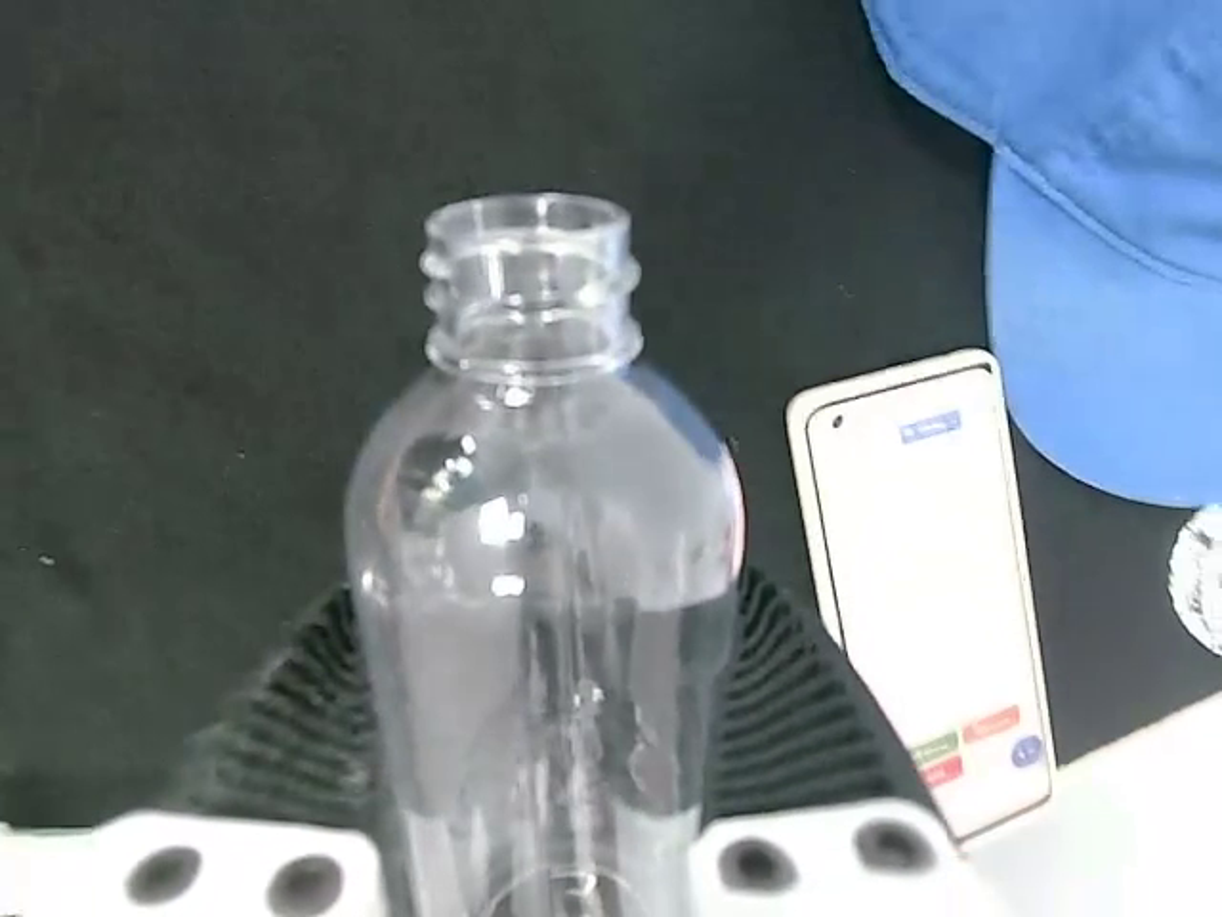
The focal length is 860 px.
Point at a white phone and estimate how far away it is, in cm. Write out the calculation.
Location: (917, 575)
Edge pixels: (887, 369), (971, 835)
Apparent span = √((971 − 887)² + (835 − 369)²) = 474 px
True span ≈ 15.5 cm
Distance = focal length × true span ÷ apparent span = 860 × 15.5 ÷ 474 = 28.1 cm
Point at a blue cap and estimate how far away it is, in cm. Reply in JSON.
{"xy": [1089, 213], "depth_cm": 27.6}
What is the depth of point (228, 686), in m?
0.217
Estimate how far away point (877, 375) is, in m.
0.264
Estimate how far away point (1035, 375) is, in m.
0.280
